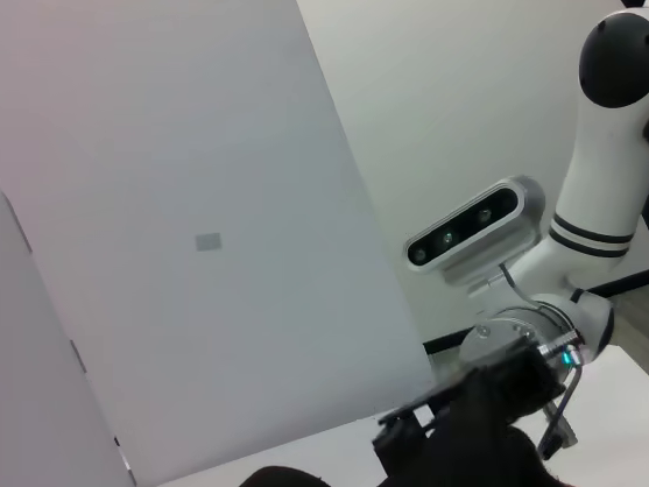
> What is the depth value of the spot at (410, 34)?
Roughly 215.1 cm
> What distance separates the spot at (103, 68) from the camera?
Roughly 81.9 cm
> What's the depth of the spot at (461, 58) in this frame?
Roughly 217.0 cm
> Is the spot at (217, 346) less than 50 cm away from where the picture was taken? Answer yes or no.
No
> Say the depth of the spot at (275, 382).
Roughly 89.4 cm
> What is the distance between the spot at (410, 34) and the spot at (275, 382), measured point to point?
Roughly 153.0 cm
